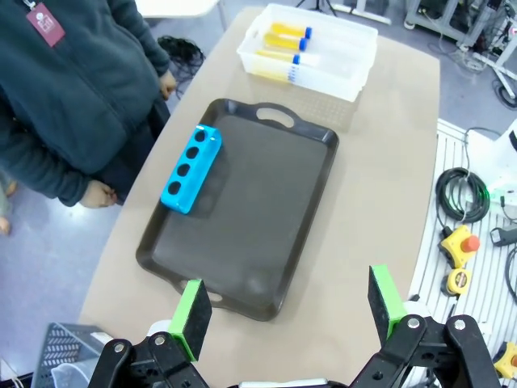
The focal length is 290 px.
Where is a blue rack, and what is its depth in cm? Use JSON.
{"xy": [182, 189], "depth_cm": 51.4}
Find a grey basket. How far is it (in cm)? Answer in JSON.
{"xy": [69, 343], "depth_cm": 44.2}
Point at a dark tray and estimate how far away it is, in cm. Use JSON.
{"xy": [239, 240], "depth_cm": 53.8}
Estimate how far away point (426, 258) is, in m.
0.630
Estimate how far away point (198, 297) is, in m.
0.129
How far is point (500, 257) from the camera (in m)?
0.605
